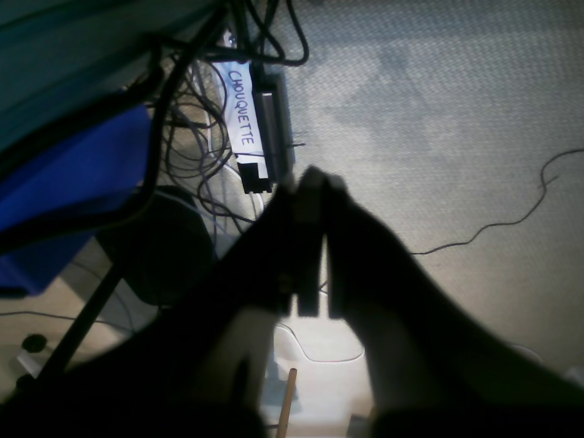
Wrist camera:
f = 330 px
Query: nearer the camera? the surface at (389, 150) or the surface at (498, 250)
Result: The surface at (389, 150).
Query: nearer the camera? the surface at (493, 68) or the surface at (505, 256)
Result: The surface at (493, 68).
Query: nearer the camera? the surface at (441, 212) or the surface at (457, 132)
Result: The surface at (457, 132).
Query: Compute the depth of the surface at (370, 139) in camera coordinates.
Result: 689 mm.
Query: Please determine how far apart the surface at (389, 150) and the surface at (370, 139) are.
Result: 49 mm.
